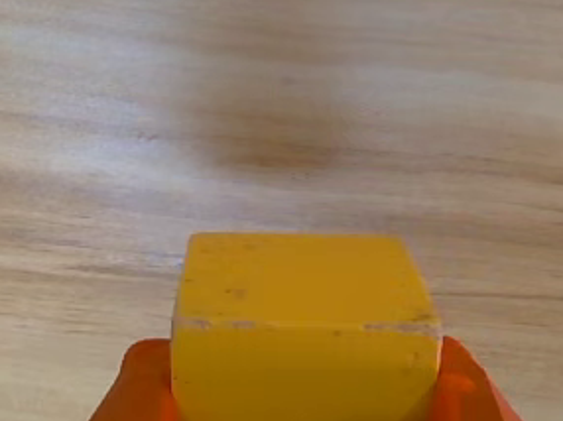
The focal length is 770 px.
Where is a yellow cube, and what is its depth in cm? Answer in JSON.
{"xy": [306, 335], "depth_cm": 12.0}
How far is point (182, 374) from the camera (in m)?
0.123
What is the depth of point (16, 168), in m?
0.211
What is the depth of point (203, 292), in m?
0.127
